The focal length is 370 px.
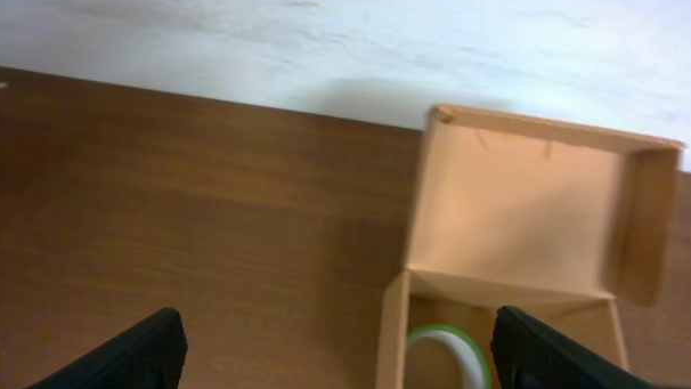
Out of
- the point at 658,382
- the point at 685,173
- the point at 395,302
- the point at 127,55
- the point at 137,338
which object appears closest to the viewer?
the point at 137,338

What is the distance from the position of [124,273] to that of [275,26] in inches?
12.64

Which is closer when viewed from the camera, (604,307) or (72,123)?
(604,307)

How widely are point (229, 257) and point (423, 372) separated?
0.247 m

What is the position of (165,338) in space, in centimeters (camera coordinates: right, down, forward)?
(-4.2, 3.3, 8.5)

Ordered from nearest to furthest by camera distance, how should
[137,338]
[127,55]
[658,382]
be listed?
[137,338] < [658,382] < [127,55]

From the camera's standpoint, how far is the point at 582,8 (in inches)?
13.28

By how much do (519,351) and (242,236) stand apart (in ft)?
1.283

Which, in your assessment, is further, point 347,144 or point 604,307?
point 347,144

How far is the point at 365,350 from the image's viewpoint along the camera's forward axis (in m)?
0.390

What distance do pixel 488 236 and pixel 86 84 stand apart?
1.876 ft

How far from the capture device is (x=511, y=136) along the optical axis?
0.323m

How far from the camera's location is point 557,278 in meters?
0.327

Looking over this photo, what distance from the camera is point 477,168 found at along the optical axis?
0.324 metres

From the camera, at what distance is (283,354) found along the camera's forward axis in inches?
15.07

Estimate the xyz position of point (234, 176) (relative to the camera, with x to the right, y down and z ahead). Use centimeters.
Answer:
(-14.3, -2.3, 47.4)

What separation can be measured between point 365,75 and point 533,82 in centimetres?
19.4

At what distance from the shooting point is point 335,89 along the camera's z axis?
48.1 centimetres

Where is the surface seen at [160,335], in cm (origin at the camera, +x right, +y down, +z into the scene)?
(-4.2, 3.2, 8.3)

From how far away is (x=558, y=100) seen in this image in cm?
44.3

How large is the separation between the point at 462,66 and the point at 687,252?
14.88 inches

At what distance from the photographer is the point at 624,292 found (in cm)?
31.9

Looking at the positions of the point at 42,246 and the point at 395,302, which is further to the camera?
the point at 42,246
